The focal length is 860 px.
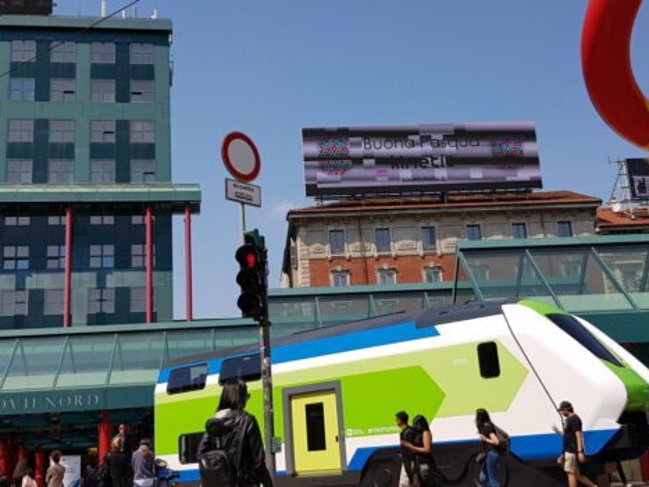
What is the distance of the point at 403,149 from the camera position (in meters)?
60.5

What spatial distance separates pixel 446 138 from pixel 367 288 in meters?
32.8

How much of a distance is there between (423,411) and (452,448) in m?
0.80

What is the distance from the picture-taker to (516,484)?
41.1 ft

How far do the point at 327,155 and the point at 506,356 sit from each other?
48.0m

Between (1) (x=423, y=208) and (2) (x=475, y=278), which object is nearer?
(2) (x=475, y=278)

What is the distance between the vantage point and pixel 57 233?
166ft

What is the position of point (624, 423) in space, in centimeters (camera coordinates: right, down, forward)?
(421, 252, 1207)

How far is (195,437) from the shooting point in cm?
1842

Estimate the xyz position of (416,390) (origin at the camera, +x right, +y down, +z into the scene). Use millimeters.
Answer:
(1497, 2394, 14044)

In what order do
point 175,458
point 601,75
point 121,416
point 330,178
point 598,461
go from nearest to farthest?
point 601,75 → point 598,461 → point 175,458 → point 121,416 → point 330,178

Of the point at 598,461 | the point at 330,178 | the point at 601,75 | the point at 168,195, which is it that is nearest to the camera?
the point at 601,75

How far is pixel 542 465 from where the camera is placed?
1245 cm

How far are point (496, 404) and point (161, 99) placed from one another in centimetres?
4422

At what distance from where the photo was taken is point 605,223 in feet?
201

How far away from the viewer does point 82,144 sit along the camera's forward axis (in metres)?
52.0

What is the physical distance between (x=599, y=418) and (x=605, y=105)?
9.25m

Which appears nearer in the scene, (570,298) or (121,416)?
(570,298)

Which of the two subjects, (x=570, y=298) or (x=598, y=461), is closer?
(x=598, y=461)

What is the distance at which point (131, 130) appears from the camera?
52531 mm

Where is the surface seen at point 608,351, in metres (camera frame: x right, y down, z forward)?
(4.27, 1.62, 12.97)

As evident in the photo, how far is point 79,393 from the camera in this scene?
89.1 ft

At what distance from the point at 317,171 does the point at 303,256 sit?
5.98 metres
